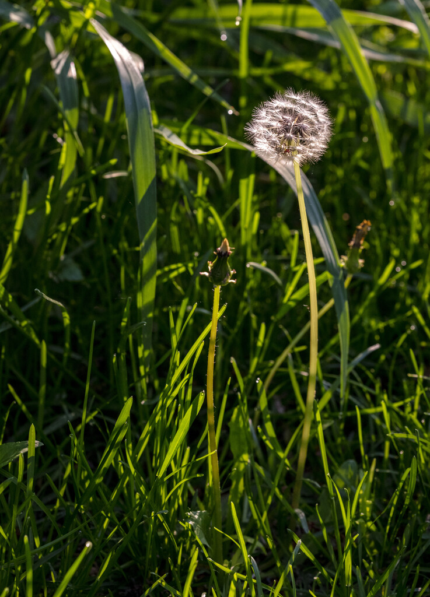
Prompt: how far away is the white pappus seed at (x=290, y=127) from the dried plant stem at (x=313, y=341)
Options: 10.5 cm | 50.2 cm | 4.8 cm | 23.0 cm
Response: 10.5 cm

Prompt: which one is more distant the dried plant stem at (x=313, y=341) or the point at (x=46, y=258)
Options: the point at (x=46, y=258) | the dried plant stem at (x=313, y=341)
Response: the point at (x=46, y=258)

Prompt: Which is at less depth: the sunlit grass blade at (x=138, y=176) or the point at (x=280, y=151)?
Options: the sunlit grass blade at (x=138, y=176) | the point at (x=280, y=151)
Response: the point at (x=280, y=151)

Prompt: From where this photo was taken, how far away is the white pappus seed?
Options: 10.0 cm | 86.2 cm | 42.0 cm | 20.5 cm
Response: 42.0 cm

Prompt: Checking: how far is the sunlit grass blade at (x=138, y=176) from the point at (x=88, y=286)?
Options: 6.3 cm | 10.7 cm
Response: 10.7 cm

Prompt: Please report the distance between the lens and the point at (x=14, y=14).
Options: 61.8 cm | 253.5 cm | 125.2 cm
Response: 61.8 cm

